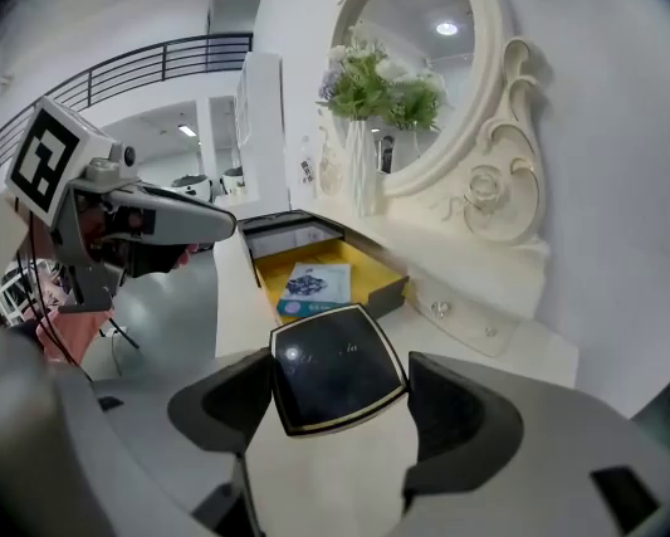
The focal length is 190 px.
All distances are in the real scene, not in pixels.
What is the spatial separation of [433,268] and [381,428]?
0.188m

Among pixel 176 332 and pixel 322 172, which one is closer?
pixel 322 172

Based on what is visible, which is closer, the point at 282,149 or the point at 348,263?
the point at 348,263

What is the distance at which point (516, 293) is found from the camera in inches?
6.39

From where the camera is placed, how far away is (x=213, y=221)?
0.456 ft

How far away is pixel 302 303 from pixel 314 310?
25mm

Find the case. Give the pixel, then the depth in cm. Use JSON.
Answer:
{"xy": [337, 367], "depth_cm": 10.3}

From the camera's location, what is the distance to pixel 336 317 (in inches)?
4.75

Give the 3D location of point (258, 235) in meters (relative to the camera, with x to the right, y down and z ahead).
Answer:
(-0.178, -0.075, 0.419)

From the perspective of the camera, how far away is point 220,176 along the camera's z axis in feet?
8.782

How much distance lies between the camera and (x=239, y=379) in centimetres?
7.8

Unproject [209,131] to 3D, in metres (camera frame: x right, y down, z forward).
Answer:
(-2.002, -2.135, 2.272)

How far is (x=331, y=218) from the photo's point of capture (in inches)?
17.99

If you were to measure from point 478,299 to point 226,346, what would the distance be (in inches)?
12.57

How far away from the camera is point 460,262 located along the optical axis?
0.231 m

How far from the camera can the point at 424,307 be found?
263mm

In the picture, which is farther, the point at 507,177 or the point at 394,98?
the point at 394,98

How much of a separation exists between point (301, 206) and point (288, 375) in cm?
56.8
